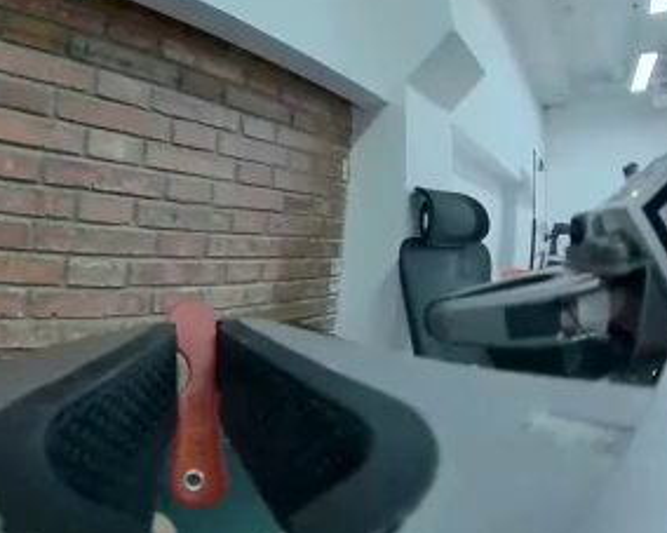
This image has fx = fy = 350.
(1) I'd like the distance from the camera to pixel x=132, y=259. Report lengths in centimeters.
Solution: Approximately 59.4 cm
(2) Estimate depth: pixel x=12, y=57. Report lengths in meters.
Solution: Approximately 0.321 m
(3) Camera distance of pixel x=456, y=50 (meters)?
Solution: Approximately 0.994 m
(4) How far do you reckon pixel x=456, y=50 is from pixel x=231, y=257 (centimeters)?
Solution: Approximately 89.3 cm
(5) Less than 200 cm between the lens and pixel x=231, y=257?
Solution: Yes
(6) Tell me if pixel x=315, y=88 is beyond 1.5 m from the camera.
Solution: No
